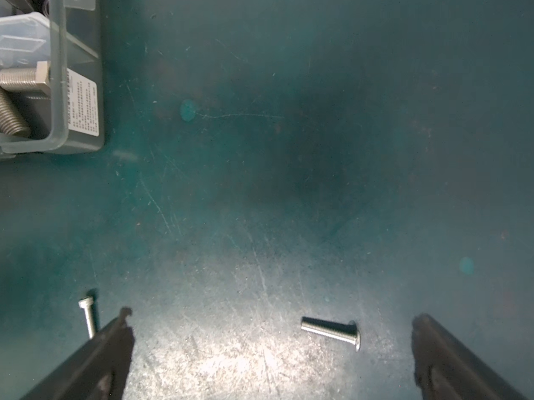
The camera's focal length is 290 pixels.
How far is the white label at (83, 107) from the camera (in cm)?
18.1
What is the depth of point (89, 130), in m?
0.189
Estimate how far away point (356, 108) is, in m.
0.200
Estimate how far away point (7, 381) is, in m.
0.206
